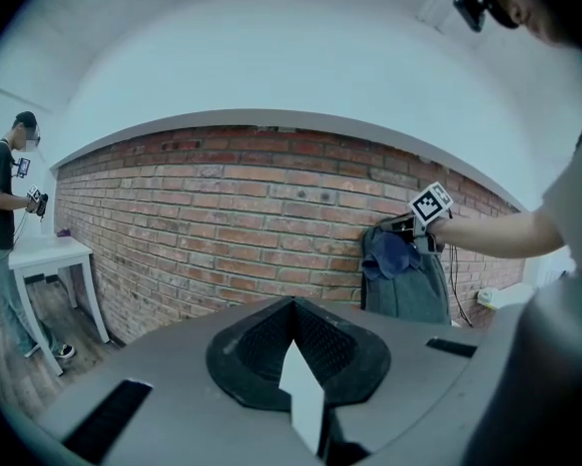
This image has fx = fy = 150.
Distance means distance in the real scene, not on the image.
| dist point <351, 273> to point <322, 244> | 0.159 metres |
| range point <401, 297> to point <313, 304> | 0.338 metres |
| camera range to point <351, 273> | 0.534 metres |
| farther from camera (point <401, 297> vs point <254, 279>) | Point <254, 279> |
